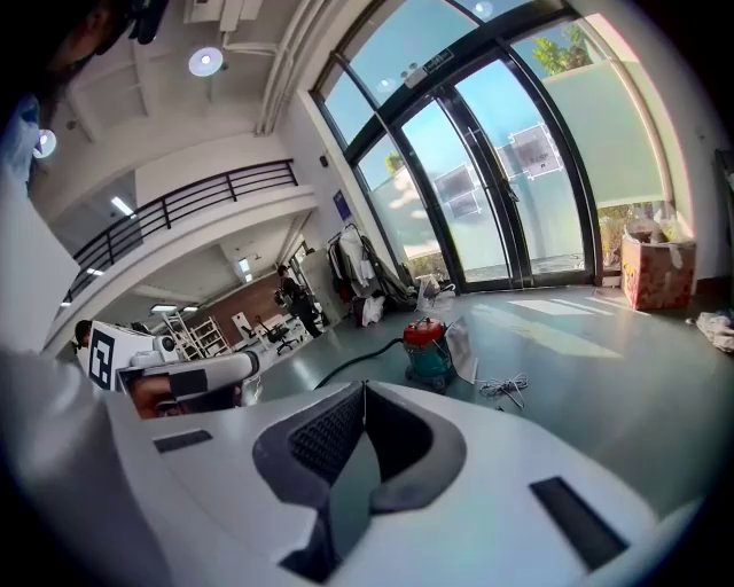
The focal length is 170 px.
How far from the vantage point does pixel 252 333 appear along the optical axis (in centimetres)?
600.6

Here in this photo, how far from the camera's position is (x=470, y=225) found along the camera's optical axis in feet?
5.81

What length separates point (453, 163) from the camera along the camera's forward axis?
5.043ft

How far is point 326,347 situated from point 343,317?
1.27 m

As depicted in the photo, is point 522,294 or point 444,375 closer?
point 444,375

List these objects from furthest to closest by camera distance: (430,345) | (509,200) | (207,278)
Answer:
(207,278) → (509,200) → (430,345)

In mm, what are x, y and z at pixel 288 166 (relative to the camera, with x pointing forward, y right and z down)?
(3095, -1725, -2813)

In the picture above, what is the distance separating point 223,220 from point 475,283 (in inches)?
154.83

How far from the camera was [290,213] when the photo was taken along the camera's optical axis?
296.5cm

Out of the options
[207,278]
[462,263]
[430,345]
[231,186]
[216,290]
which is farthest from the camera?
[216,290]

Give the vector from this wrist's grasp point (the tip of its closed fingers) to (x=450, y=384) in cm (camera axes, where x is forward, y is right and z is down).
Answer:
(93.8, 58.1, 56.9)

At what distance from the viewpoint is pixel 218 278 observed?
15.700 ft

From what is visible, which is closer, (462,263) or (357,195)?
(462,263)

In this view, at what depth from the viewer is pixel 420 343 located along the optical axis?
1037 mm

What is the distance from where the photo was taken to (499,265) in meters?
1.72

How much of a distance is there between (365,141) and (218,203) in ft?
8.96

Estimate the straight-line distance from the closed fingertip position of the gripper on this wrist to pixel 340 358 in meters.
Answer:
2.13

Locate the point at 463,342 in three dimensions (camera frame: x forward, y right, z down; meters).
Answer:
(1.020, 0.633, 0.312)

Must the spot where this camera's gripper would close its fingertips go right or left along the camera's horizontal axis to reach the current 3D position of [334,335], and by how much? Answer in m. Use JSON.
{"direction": "left", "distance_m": 0.558}

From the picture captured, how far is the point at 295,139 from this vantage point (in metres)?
2.71

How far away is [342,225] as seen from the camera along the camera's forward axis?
115.65 inches

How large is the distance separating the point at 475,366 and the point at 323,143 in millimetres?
3558

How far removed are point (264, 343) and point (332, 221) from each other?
4.03m

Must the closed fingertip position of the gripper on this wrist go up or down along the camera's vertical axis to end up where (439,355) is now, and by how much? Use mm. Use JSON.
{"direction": "down", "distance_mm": 348}

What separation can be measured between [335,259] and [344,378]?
185.4 cm

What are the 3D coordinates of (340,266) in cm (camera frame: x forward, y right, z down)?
(276.4, -43.7, -45.5)

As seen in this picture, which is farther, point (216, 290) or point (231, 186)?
point (216, 290)
